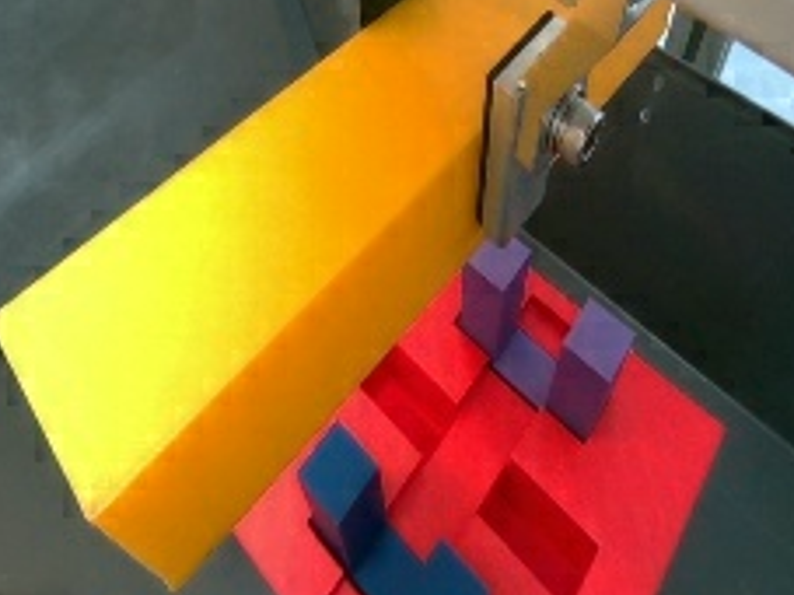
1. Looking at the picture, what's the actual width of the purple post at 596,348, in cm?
2.9 cm
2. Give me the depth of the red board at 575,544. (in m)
0.327 m
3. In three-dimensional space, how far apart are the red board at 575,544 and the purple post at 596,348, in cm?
9.5 cm
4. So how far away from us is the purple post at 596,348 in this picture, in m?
0.303 m
